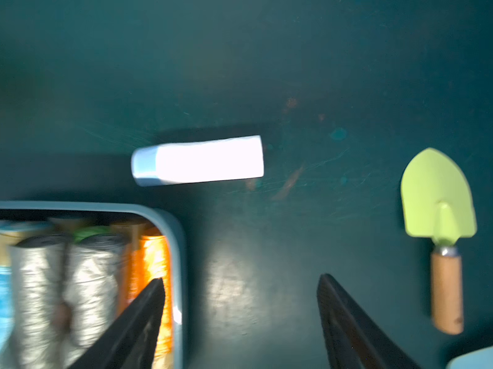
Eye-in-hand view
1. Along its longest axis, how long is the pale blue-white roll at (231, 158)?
14.9 cm
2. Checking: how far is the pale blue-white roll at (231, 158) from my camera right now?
23.1 cm
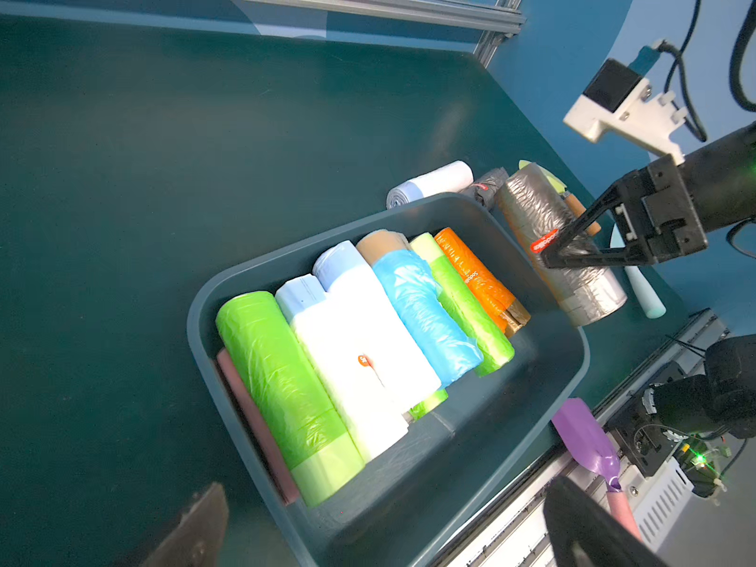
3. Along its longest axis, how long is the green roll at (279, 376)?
14.1 cm
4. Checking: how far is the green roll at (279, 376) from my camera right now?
21.6 cm
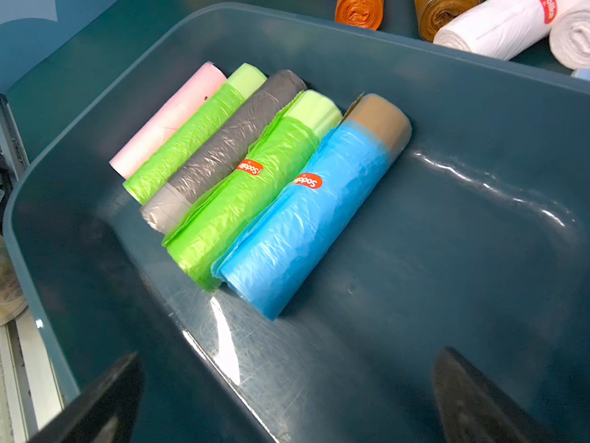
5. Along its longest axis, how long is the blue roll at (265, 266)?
14.8 cm
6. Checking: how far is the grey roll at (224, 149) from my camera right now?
22.5 cm
